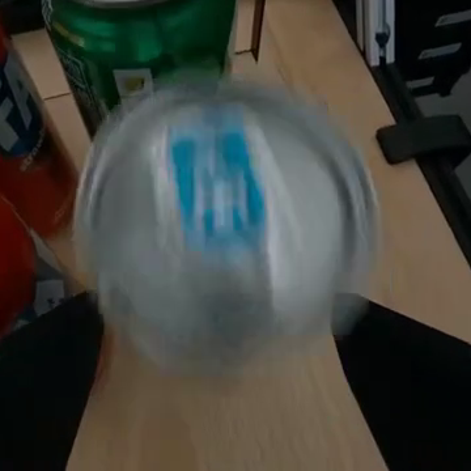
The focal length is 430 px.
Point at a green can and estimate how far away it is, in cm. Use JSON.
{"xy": [130, 43], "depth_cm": 12.0}
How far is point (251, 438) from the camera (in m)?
0.180
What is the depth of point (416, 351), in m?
0.074
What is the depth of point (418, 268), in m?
0.239
